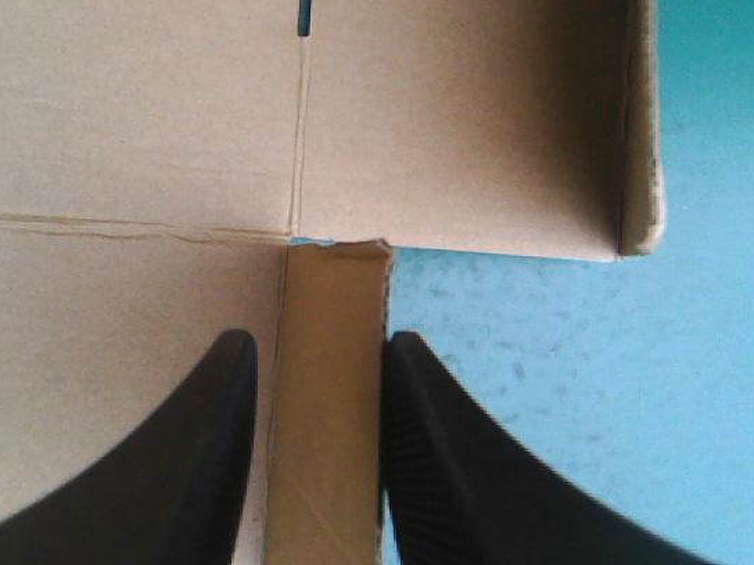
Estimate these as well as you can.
Tell me whether the box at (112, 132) is left or right of the end effector.
(A) right
(B) left
Answer: (B)
how far ahead along the gripper direction is the box
(A) 81 mm
(B) 52 mm
(C) 199 mm
(D) 127 mm
Answer: (A)
in gripper frame, up/down to the box?
(A) down 24 mm
(B) up 24 mm
Answer: (B)
